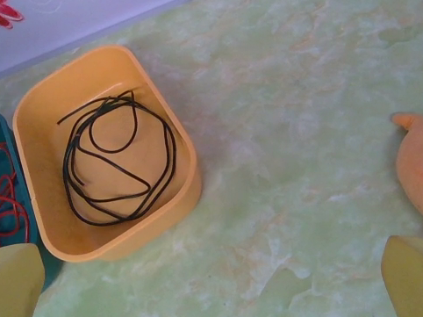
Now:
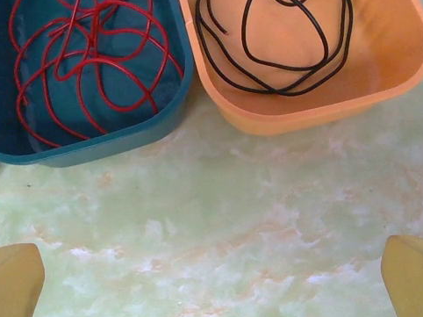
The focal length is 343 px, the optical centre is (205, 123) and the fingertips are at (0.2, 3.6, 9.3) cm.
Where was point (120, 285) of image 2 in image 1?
out of view
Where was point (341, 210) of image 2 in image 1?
[190, 301]
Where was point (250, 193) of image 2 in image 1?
[119, 311]
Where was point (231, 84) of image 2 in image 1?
[93, 225]
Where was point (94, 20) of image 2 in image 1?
out of view
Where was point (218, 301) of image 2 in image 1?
out of view
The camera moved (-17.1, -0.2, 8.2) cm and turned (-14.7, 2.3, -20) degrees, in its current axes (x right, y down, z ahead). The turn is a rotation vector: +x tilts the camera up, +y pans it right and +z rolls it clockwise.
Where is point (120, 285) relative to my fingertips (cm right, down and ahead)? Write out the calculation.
In image 1: out of view, so can't triangulate
Estimated depth: about 25.0 cm
Right of the camera = (x - centre x) * depth / focal length = (120 - 205) * 25.0 / 343 = -6.2 cm
Down from the camera = (y - centre y) * depth / focal length = (285 - 123) * 25.0 / 343 = 11.8 cm
From the fingertips = (right, down, depth) - fingertips = (-6.2, 11.8, 25.0) - (0.2, 3.6, 9.3) = (-6.4, 8.2, 15.7) cm
Would closing now pinch that exact spot? no
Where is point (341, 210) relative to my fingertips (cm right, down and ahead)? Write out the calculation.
In image 1: (190, 301)
Lens distortion: small
Without the rotation = (190, 301) rotated by (14.7, -2.3, 20) degrees = (138, 186)
Shift in x = 138 - 341 = -203 px
Pixels from centre = 138 - 205 = -67 px
Depth = (focal length * move right - pixels from centre * move ahead) / shift = (343 * (-17.1) - (-67) * 8.2) / (-203) = (-5865.3 - (-549.4)) / (-203) = -5315.9 / (-203) = 26.2 cm
Right of the camera = (x - centre x) * depth / focal length = (341 - 205) * 26.2 / 343 = 10.4 cm
Down from the camera = (y - centre y) * depth / focal length = (210 - 123) * 26.2 / 343 = 6.6 cm
From the fingertips = (right, down, depth) - fingertips = (10.4, 6.6, 26.2) - (0.2, 3.6, 9.3) = (10.2, 3.0, 16.9) cm
Would closing now pinch that exact spot? no
